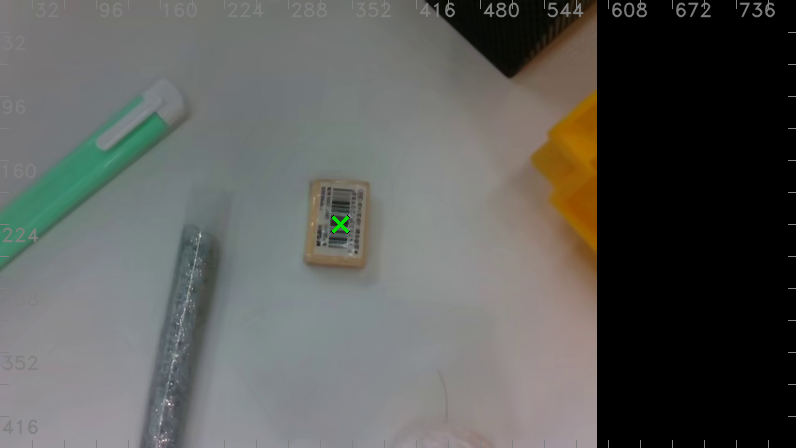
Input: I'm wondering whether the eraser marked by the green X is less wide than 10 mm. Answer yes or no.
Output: No
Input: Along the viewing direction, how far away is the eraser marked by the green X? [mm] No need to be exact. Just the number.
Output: 208
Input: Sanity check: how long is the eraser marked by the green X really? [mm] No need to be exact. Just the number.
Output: 32
